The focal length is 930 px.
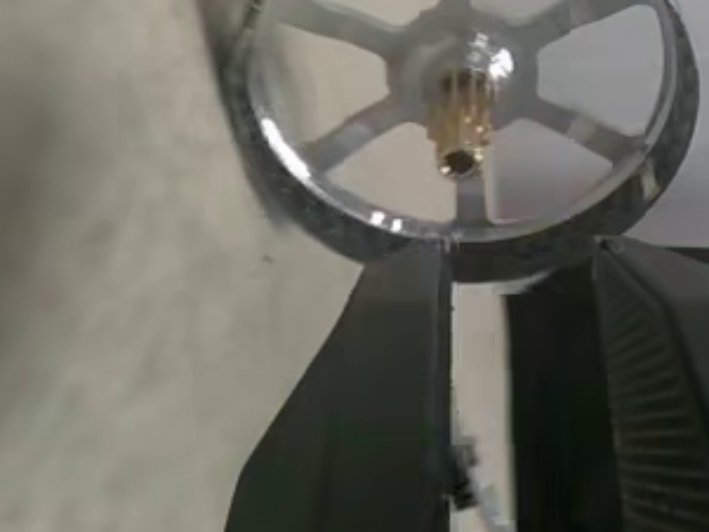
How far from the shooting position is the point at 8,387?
9.6cm

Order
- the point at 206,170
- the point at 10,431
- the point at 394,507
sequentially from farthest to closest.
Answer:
the point at 206,170, the point at 10,431, the point at 394,507

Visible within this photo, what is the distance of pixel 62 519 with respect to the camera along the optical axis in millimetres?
102

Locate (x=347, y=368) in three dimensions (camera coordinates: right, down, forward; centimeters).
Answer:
(0.0, 0.8, 7.5)

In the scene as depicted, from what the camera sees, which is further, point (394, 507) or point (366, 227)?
point (366, 227)

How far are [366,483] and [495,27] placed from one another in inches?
4.28

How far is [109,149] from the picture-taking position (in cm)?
11.9

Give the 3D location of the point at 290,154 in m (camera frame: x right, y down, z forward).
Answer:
(-0.011, -0.021, 0.172)

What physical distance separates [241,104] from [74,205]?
2.36 inches

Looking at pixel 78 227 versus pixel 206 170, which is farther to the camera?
pixel 206 170

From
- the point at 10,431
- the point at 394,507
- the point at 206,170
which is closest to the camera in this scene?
the point at 394,507

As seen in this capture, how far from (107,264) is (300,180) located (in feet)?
0.203

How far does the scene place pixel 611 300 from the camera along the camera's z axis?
0.093m

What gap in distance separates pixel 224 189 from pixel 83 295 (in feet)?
0.171

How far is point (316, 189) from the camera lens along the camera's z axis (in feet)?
0.570

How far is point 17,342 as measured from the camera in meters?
0.098

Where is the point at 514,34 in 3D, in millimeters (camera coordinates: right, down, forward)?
(27, -39, 155)

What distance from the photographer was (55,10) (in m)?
0.110

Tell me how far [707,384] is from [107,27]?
0.089m

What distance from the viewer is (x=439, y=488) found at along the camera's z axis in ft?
0.209

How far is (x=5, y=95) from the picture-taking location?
0.100m
